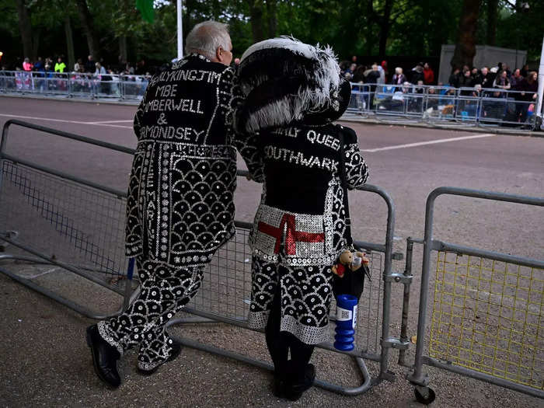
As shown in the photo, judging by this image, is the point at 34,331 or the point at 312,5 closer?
the point at 34,331

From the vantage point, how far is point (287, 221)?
282 centimetres

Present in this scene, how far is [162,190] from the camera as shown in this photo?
3.01 meters

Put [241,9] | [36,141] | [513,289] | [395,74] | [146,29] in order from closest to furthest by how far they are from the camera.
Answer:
[513,289], [36,141], [395,74], [241,9], [146,29]

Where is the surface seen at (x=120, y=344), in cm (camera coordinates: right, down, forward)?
(-80, 75, 321)

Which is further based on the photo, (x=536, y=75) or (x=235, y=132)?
(x=536, y=75)

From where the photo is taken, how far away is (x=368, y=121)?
704 inches

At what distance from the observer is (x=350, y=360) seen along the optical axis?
3584 mm

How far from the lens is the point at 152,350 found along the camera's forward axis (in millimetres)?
3357

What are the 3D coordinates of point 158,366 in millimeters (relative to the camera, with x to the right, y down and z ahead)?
(-642, 922, 3422)

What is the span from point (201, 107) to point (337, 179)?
2.52 feet

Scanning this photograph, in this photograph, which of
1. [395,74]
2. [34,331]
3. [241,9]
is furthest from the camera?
[241,9]

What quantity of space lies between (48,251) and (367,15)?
1319 inches

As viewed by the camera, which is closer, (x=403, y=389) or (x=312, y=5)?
(x=403, y=389)

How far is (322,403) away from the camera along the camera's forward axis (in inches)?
123

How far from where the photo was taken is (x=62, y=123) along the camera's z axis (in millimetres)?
16266

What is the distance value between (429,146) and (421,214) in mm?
6230

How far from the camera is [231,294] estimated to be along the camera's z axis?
14.6 ft

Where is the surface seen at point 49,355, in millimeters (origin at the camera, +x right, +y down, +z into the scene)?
(-1311, 893, 3549)

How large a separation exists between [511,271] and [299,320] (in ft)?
9.97

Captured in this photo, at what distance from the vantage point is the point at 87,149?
11.7 meters

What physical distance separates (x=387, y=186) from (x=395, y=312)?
4.47 metres

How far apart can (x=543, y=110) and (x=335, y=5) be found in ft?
35.7
